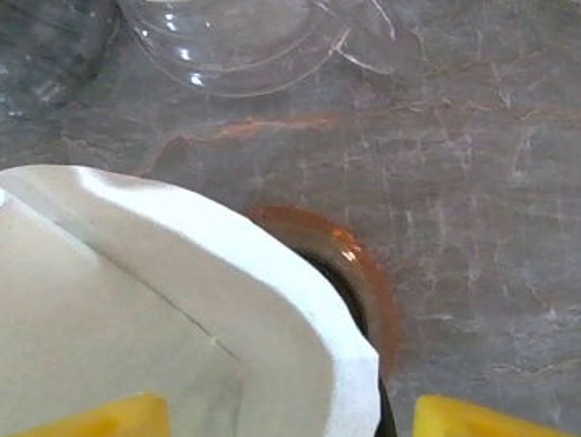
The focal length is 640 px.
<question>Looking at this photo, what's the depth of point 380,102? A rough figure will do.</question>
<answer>11in</answer>
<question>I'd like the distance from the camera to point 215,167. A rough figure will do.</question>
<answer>11in</answer>
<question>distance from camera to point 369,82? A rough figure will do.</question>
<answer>11in</answer>
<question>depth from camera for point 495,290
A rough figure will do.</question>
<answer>11in</answer>
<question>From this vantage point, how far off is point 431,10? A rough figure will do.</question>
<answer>11in</answer>
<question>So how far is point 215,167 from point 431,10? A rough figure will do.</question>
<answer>5in</answer>
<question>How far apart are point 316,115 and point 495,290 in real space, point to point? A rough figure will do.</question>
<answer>4in</answer>
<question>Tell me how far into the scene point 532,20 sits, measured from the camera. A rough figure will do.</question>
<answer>10in</answer>
